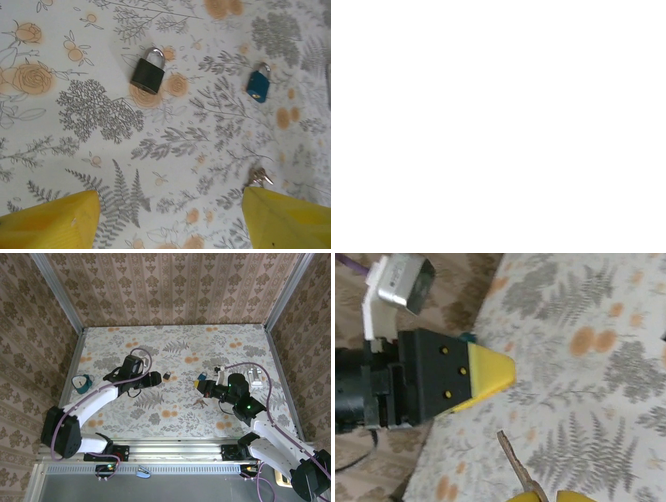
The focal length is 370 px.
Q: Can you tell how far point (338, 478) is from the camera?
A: The depth is 29.2 inches.
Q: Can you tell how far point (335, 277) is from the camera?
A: The depth is 28.3 inches.
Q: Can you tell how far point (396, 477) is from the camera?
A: The depth is 31.2 inches.
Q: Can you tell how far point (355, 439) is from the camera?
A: The depth is 29.5 inches.
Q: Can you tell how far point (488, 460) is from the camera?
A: The depth is 20.4 inches.
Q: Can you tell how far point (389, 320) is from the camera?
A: The depth is 11.0 inches.
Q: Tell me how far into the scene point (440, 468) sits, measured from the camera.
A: The depth is 25.0 inches.
